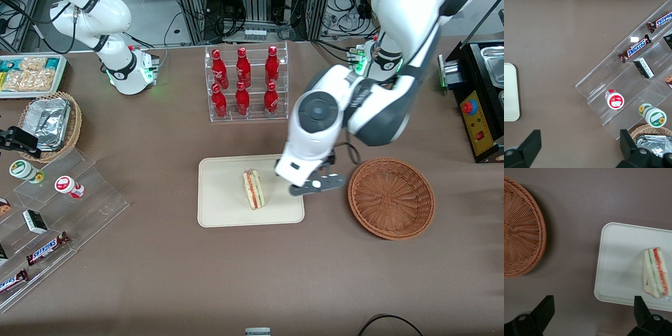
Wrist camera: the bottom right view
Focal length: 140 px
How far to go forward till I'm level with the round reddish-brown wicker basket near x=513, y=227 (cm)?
27.2 centimeters
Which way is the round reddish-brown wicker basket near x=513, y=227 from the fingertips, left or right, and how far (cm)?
left: 26.9 centimeters
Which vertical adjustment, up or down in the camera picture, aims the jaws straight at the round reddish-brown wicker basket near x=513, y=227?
up
